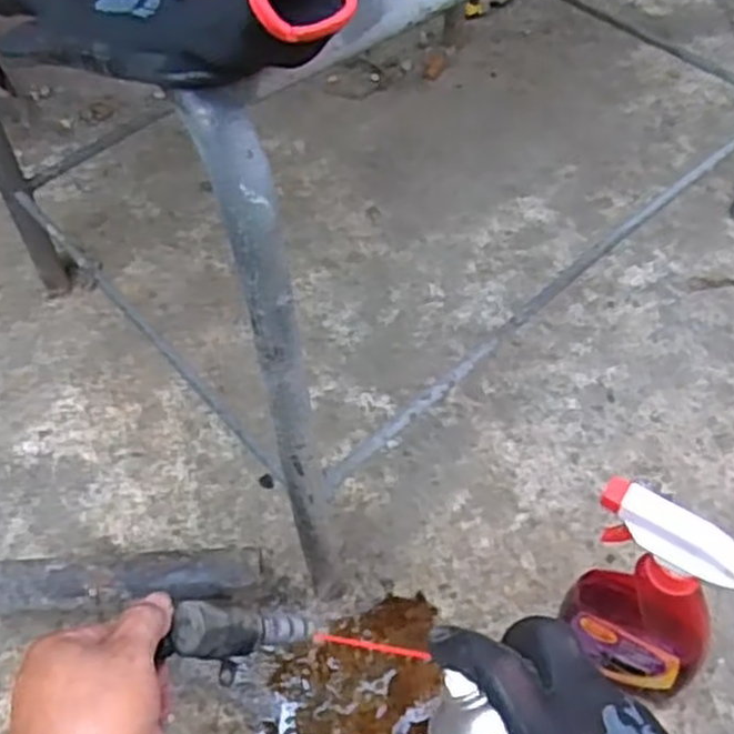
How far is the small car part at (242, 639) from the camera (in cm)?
46.6
